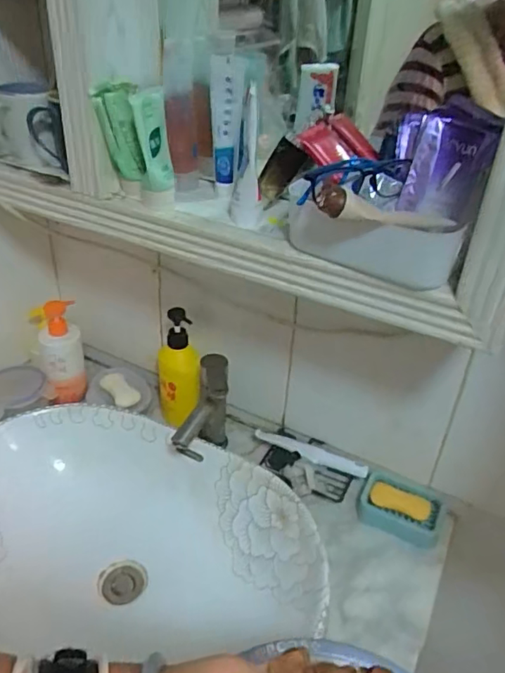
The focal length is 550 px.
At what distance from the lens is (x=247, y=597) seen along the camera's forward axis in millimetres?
789

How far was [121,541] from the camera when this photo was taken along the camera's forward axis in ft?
2.871

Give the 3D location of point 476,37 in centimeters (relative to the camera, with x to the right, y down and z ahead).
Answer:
(47.2, -63.0, 112.6)

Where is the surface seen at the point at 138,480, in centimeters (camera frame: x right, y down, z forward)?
(-18.6, 23.4, 91.0)

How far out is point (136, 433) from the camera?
3.041 feet

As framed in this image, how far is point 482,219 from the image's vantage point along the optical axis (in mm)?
487

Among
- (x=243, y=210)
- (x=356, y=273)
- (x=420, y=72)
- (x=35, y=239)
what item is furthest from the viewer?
(x=420, y=72)

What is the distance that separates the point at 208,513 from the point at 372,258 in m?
0.523

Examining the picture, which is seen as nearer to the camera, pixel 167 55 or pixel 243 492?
pixel 167 55

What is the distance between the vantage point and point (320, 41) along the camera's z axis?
1.755 meters

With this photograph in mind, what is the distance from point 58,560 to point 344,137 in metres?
0.735

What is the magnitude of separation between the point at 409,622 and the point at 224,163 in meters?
0.642

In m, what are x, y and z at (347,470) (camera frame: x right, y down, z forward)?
(0.153, 0.215, 0.897)

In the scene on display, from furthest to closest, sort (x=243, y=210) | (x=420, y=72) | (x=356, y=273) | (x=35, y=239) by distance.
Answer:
1. (x=420, y=72)
2. (x=35, y=239)
3. (x=243, y=210)
4. (x=356, y=273)

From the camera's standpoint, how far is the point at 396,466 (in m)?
0.882

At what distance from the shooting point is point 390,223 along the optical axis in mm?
506

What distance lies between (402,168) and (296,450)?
496 mm

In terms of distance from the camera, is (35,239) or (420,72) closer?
(35,239)

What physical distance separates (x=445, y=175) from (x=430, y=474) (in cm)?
48.8

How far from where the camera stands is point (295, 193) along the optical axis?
1.824 feet

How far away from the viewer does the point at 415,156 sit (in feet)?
1.823

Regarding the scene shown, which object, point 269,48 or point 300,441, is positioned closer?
point 300,441

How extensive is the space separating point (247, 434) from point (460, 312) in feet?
1.805
